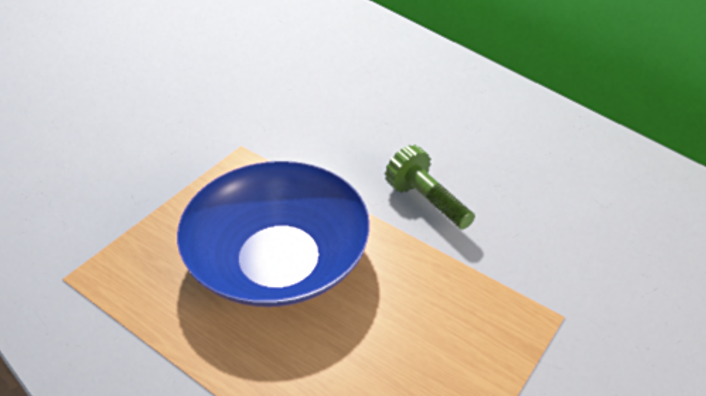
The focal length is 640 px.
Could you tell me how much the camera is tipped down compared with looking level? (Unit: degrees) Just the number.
45

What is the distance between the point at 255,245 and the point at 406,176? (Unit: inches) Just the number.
6.3

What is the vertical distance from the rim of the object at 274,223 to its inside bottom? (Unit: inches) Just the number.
1.7

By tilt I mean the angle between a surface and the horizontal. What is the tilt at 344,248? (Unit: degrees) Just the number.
35

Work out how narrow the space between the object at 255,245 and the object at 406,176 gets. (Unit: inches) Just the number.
2.0

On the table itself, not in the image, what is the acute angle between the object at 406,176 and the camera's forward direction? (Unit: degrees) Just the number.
35

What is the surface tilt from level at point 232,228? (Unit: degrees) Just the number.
30

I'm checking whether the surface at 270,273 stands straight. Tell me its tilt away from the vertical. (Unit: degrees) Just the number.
90

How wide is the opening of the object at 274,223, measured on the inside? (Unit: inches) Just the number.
6.3

